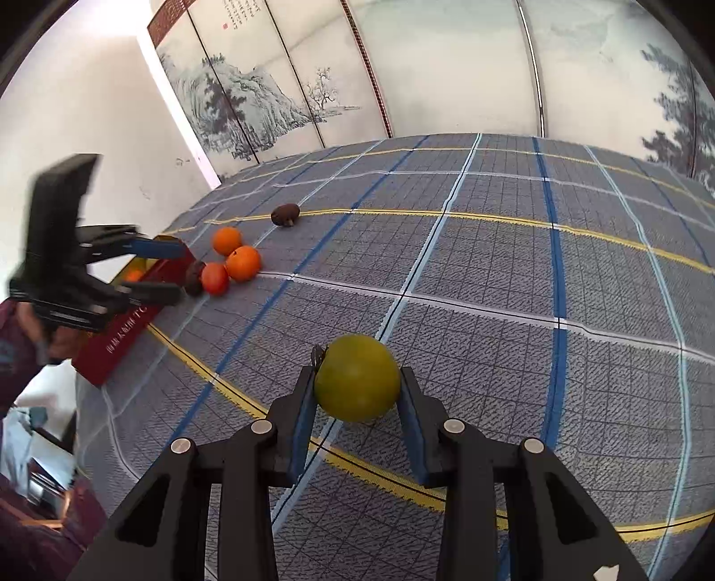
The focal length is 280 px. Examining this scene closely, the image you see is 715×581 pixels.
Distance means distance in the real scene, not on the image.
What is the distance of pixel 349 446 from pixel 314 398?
0.039m

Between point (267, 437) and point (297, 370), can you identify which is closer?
point (267, 437)

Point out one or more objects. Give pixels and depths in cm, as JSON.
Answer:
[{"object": "yellow-green round fruit", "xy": [356, 378], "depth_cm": 9.7}, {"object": "plaid cloth", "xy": [492, 277], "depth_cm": 17.0}]

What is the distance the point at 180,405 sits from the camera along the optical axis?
6.71 inches

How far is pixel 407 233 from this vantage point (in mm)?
235

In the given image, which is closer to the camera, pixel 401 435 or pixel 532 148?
pixel 401 435

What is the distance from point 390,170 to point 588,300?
0.311m

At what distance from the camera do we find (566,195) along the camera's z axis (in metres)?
0.208

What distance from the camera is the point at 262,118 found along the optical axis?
1.144 meters

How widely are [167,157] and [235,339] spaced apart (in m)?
1.960

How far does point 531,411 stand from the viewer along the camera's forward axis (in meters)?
0.105

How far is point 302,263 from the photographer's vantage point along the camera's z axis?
9.77 inches

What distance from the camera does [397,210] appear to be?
10.51 inches

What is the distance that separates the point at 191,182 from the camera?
158.4 centimetres

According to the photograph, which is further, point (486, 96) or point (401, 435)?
point (486, 96)

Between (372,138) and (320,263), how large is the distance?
2.816ft

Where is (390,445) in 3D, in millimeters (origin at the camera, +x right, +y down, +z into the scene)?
(17, 68, 118)

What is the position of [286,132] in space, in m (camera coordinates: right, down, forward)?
(-0.348, -0.865, 1.172)
